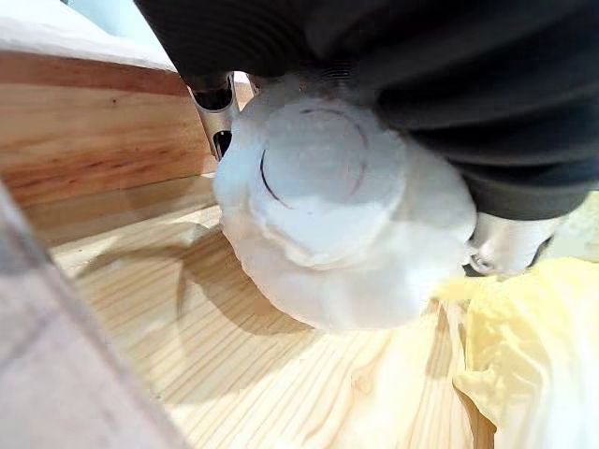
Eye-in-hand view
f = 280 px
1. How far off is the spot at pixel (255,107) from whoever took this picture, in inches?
3.2 inches
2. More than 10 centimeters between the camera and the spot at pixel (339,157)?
no
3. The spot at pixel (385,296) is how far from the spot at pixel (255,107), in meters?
0.065 meters
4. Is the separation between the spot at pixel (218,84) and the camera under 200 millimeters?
yes
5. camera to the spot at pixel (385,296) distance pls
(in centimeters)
7.7 centimeters
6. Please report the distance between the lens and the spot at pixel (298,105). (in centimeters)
7.6 centimeters
